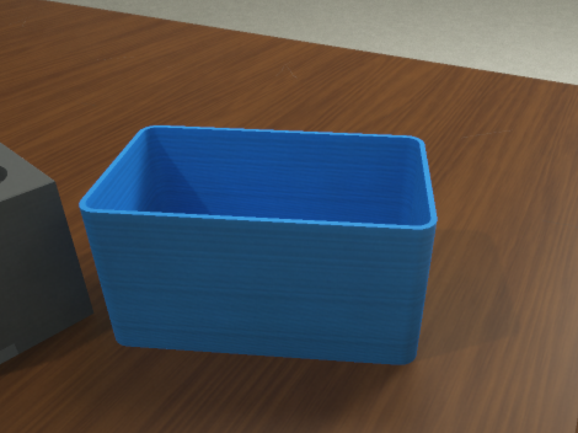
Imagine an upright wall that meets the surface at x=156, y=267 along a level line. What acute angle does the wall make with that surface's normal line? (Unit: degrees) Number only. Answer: 90
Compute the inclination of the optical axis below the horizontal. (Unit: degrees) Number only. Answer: 33
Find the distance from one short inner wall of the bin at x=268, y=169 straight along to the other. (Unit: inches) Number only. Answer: 5
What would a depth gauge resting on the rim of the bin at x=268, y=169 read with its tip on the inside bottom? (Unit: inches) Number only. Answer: 3
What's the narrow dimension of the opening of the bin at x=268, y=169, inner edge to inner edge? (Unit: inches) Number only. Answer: 3
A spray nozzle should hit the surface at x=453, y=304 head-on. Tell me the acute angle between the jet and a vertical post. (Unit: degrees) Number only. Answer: 0
